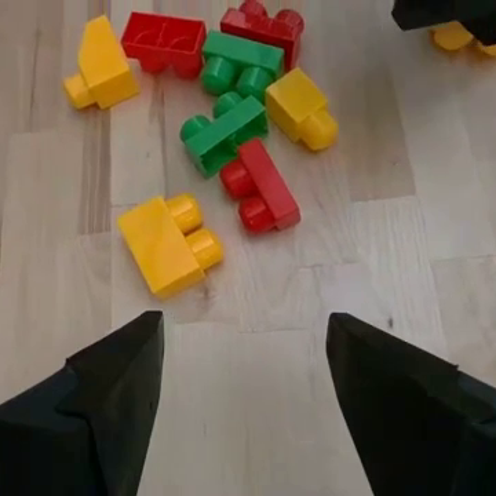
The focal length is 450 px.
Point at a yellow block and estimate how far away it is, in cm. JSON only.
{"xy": [104, 84], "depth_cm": 35.9}
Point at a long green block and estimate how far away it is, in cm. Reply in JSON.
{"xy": [244, 62], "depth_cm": 34.4}
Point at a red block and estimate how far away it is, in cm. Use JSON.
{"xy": [254, 183], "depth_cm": 32.0}
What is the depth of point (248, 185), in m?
0.325
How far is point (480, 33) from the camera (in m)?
0.288
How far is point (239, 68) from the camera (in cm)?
35.1
